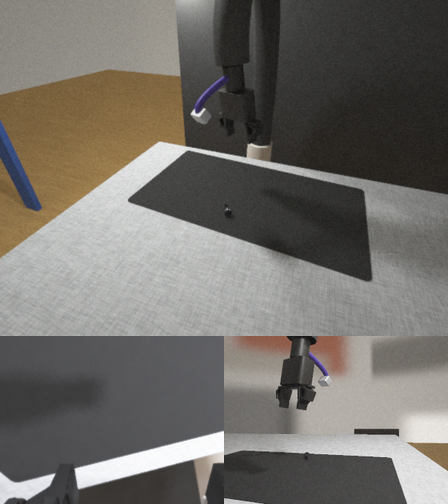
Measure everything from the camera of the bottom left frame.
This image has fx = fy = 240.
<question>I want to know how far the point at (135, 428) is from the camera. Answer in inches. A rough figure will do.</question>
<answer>13 inches</answer>
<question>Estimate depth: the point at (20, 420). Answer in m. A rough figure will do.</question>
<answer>0.33 meters</answer>
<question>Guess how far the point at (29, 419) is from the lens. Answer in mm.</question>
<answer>331 millimeters</answer>
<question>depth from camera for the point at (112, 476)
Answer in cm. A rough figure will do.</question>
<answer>40 centimeters</answer>
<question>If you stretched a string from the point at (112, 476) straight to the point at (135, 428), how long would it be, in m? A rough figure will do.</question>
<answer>0.12 meters</answer>
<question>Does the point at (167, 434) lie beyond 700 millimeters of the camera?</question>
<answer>No</answer>
